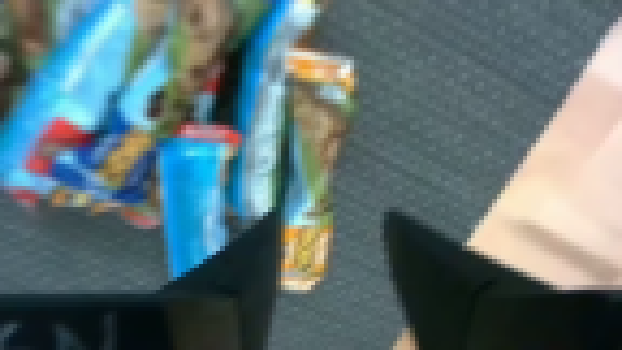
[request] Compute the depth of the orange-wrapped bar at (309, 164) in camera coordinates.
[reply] 16.1 centimetres
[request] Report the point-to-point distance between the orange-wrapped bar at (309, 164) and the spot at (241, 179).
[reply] 3.5 centimetres
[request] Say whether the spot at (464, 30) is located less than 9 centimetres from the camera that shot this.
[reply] No
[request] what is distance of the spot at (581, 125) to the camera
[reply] 17.8 centimetres
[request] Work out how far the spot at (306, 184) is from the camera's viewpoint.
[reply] 16.3 centimetres
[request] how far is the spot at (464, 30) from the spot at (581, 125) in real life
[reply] 8.8 centimetres
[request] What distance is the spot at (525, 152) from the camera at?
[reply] 18.2 centimetres
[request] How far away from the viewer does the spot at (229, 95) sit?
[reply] 17.1 centimetres
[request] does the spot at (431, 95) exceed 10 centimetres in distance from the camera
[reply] Yes
